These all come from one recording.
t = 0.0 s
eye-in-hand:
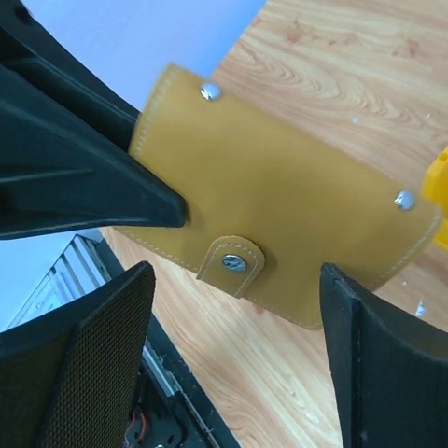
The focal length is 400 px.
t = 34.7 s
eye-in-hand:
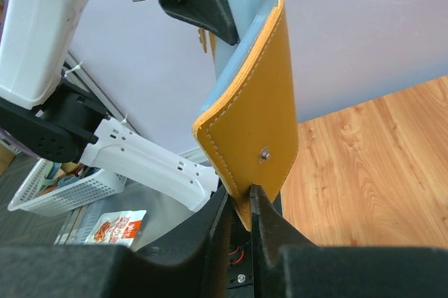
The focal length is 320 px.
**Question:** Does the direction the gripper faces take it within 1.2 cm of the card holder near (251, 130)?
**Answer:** no

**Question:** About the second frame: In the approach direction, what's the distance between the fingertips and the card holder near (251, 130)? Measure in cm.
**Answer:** about 1.1 cm

